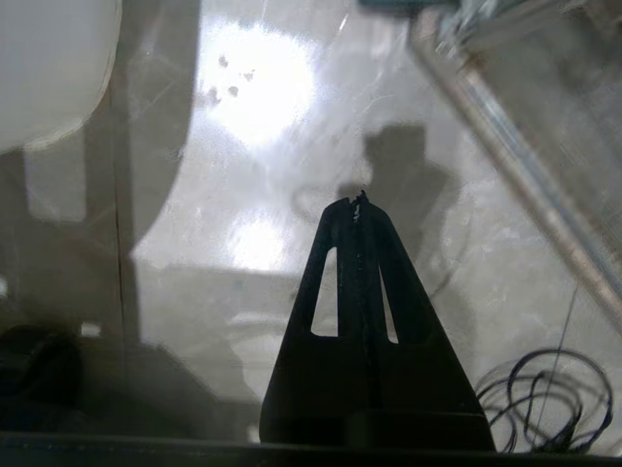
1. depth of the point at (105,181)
0.520 meters
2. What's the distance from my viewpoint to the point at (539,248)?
0.531 meters
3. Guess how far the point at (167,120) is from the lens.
0.502 meters
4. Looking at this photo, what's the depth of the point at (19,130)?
0.416 meters
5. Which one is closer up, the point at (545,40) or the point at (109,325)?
the point at (545,40)
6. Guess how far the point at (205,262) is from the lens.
0.547 meters
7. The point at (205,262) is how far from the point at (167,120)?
0.183 meters
